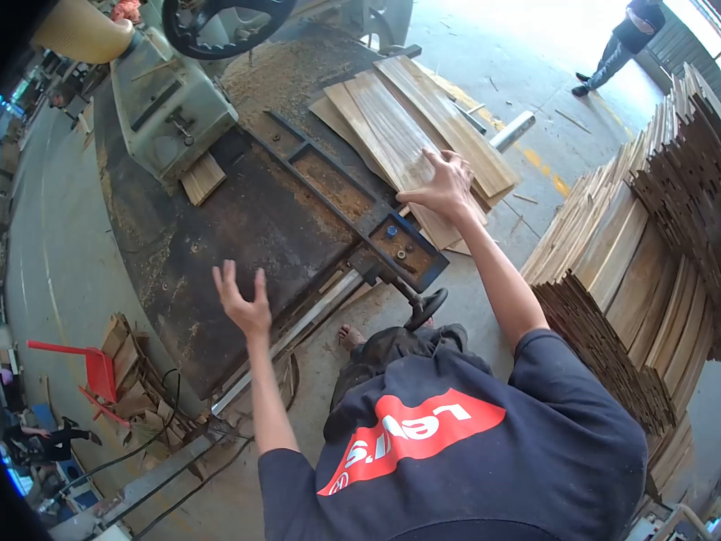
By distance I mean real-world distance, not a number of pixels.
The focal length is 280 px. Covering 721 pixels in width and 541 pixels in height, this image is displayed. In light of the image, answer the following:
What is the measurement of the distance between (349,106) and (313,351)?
3.880 feet

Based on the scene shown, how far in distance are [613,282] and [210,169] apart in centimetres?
119.2

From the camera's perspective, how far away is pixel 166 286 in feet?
1.915

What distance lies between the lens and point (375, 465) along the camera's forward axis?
23.1 centimetres

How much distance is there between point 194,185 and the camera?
1.969 feet

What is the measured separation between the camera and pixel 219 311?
57.3cm

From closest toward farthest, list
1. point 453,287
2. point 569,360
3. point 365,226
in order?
point 569,360 < point 365,226 < point 453,287

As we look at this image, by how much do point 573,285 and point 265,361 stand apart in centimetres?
83.9

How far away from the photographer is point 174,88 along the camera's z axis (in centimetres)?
39.5

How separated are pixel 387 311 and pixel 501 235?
0.747 meters

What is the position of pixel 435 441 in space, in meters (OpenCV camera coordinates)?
(0.068, 0.164, 0.220)

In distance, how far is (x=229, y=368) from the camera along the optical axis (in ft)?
1.862

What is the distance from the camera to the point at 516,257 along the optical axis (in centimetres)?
145.4

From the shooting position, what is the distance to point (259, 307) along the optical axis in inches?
19.69

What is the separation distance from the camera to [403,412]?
0.288m

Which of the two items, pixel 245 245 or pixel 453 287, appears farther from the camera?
pixel 453 287

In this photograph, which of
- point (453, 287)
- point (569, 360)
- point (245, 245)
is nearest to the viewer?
point (569, 360)

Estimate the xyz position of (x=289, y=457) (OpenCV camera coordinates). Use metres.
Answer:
(-0.118, 0.289, 0.350)

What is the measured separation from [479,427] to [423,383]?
0.462 ft

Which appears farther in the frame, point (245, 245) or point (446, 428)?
point (245, 245)

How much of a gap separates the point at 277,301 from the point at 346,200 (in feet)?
0.845

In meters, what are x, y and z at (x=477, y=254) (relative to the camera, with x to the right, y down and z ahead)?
(0.188, -0.026, 0.421)

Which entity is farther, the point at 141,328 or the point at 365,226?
the point at 141,328
